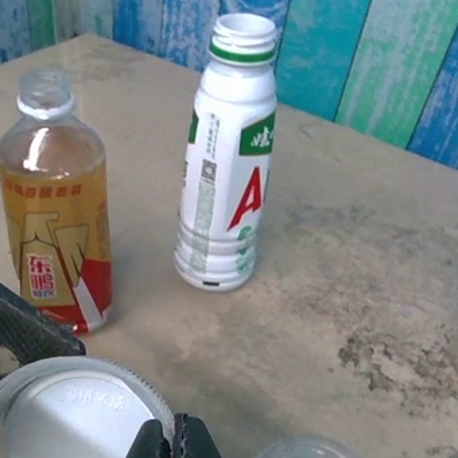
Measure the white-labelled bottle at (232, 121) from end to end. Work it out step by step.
Physical size ≈ 19.7 cm
Edge pixels: (209, 290), (248, 14)
Apparent size = √((248 − 209)² + (290 − 14)²) = 279 px
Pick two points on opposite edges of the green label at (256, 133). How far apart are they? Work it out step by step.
Physical size ≈ 2.2 cm
Edge pixels: (256, 121), (256, 155)
Apparent size = 155 − 121 = 34 px
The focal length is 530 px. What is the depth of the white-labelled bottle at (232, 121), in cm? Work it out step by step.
Distance = focal length × physical size / apparent size = 530 × 19.7 / 279 = 37.4 cm
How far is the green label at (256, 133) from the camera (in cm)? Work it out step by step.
Distance = focal length × physical size / apparent size = 530 × 2.2 / 34 = 34.3 cm
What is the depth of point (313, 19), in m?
0.62
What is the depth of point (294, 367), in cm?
37.6
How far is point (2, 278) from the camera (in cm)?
42.8
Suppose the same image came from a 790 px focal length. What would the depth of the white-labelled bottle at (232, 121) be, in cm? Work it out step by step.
Distance = focal length × physical size / apparent size = 790 × 19.7 / 279 = 55.8 cm
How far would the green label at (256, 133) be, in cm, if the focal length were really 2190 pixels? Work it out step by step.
Distance = focal length × physical size / apparent size = 2190 × 2.2 / 34 = 141.7 cm
